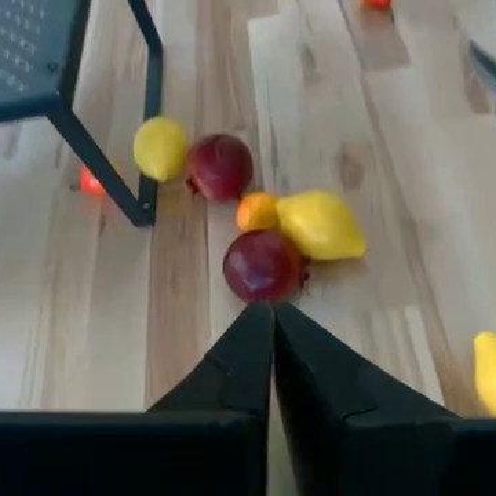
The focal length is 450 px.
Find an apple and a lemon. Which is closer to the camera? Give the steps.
Apple: at (265, 265), depth ≈ 26.8 cm
Lemon: at (160, 146), depth ≈ 33.4 cm
Compare the depths: 26.8 < 33.4
Closer: apple
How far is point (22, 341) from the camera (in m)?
0.32
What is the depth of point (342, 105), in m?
0.36
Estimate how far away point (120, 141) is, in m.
0.39
